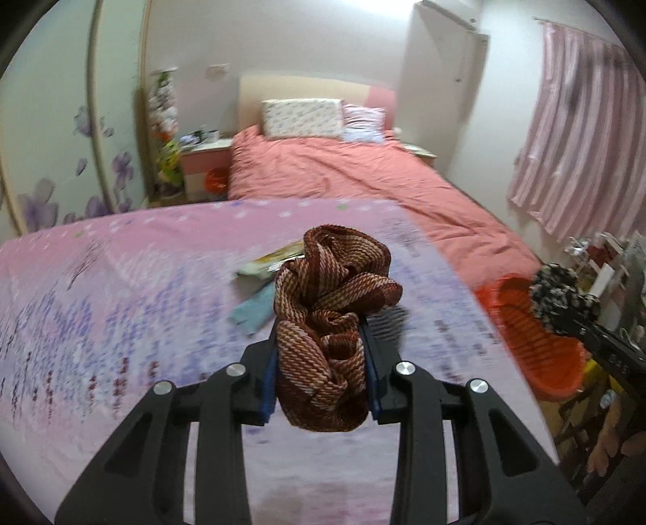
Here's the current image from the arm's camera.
As for point (210, 254) and point (497, 124), the farther away is point (497, 124).
Going straight from point (210, 254) to point (319, 257) covers 0.26 m.
Point (398, 119) lies at a distance from point (133, 194) of about 2.57 m.
Comparing point (133, 194) with point (351, 106), the object at greater depth is point (351, 106).
The depth of point (398, 119) is 2.20 m.
The depth of point (286, 132) is 1.72 m.
The estimated depth of point (319, 257) from the camera is 0.11 m.
